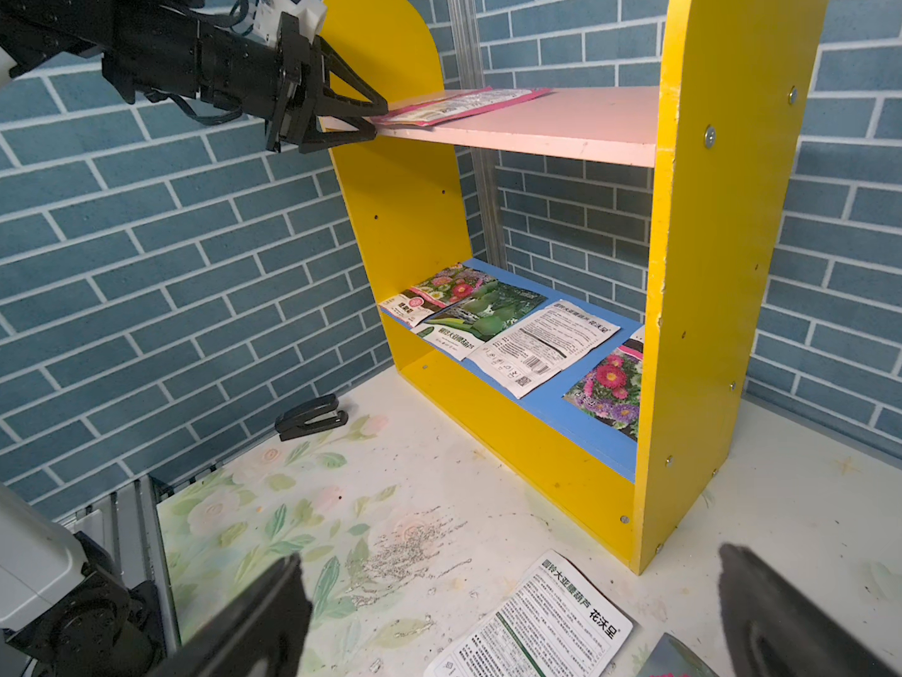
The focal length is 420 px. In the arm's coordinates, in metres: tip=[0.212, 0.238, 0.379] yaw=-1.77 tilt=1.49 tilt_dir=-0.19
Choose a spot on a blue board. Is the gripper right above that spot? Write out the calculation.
Blue board: pixel (546, 405)
Where the gripper would land: below the picture
Gap right in the picture: about 0.021 m
Gap up in the picture: about 0.299 m
Picture right, in the arm's axes = (cos(yaw), sin(yaw)) = (cos(-1.77), sin(-1.77)) = (-0.198, -0.980)
Picture up, in the arm's axes = (-sin(yaw), cos(yaw)) = (0.980, -0.198)
Move = gap right * picture right + gap up * picture up = 0.021 * (-0.198, -0.980) + 0.299 * (0.980, -0.198) = (0.289, -0.080) m
Target = tip + move = (0.212, 0.238) + (0.289, -0.080) = (0.501, 0.158) m
Distance to move = sqrt(0.289^2 + (-0.080)^2) = 0.300 m
Lined up (within 0.02 m)? 0.300 >= 0.02, so no
